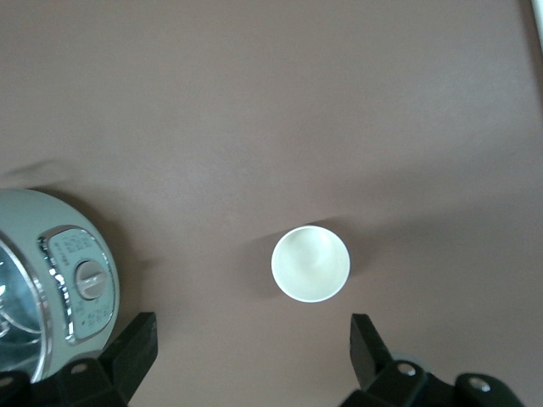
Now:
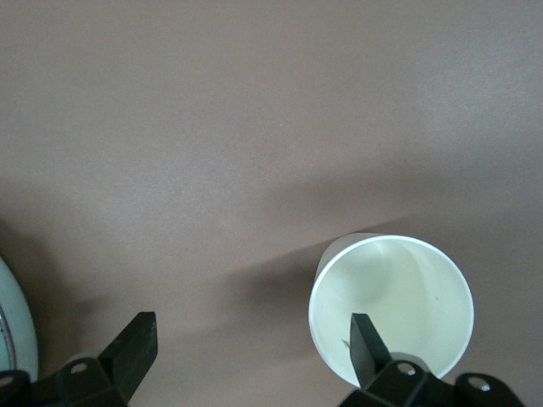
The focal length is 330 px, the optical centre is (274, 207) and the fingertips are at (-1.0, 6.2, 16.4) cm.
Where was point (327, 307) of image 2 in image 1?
[286, 264]
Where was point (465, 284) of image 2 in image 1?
[348, 258]
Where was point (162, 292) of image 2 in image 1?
[192, 256]
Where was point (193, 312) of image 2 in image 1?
[211, 268]
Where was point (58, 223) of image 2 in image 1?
[129, 213]
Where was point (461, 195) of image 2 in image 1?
[370, 204]
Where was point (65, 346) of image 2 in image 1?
[133, 286]
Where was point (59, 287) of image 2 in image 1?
[130, 251]
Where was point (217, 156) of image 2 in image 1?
[227, 177]
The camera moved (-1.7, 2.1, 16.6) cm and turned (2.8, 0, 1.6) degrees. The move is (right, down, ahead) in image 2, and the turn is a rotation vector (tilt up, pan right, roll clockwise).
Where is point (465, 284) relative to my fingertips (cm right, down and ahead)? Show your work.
Same point in image 1: (348, 258)
Lens distortion: small
Corrected for the turn = (348, 258) rotated by (-2.8, 0, -1.6) degrees = (350, 273)
Parallax in x = 350 - 465 = -115 px
Pixels from centre = 350 - 274 = 76 px
Depth = (focal length × move right - pixels from centre × move ahead) / parallax = (330 × (-1.7) - 76 × 16.6) / (-115) = (-561 - 1261.6) / (-115) = -1822.6 / (-115) = 15.8 cm
Right of the camera ≈ 9.3 cm
Down from the camera ≈ 3.7 cm
From the fingertips = (right, down, depth) - fingertips = (9.3, 3.7, 15.8) - (-1.0, 6.2, 16.4) = (10.3, -2.5, -0.6) cm
Between the fingers? no
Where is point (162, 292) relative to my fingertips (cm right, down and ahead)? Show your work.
Same point in image 1: (192, 256)
Lens distortion: small
Corrected for the turn = (192, 256) rotated by (-2.8, 0, -1.6) degrees = (193, 275)
Parallax in x = 193 - 162 = 31 px
Pixels from centre = 193 - 274 = -81 px
Depth = (focal length × move right - pixels from centre × move ahead) / parallax = (330 × (-1.7) - (-81) × 16.6) / 31 = (-561 - (-1344.6)) / 31 = 783.6 / 31 = 25.3 cm
Right of the camera = (x - centre x) × depth / focal length = (162 - 274) × 25.3 / 330 = -8.6 cm
Down from the camera = (y - centre y) × depth / focal length = (292 - 207) × 25.3 / 330 = 6.5 cm
From the fingertips = (right, down, depth) - fingertips = (-8.6, 6.5, 25.3) - (-1.0, 6.2, 16.4) = (-7.6, 0.3, 8.9) cm
Between the fingers? no
